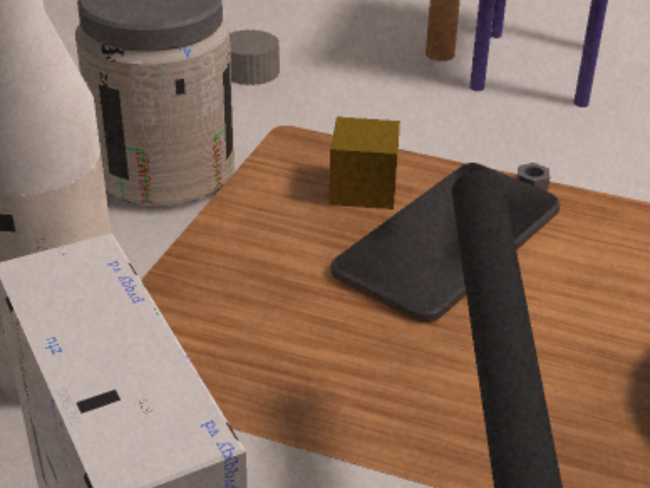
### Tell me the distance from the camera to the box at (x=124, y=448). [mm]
Approximately 238 millimetres

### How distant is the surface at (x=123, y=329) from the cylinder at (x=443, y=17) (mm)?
Approximately 536 millimetres

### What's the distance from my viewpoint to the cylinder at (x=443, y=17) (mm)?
Approximately 753 millimetres

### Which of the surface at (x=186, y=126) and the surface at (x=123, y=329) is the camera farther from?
The surface at (x=186, y=126)

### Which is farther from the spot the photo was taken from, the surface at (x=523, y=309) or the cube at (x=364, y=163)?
The cube at (x=364, y=163)

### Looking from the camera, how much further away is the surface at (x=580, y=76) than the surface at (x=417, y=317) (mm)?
Approximately 183 millimetres

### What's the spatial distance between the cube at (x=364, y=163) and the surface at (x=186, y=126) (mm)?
Approximately 103 millimetres

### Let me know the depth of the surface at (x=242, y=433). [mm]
Approximately 465 millimetres

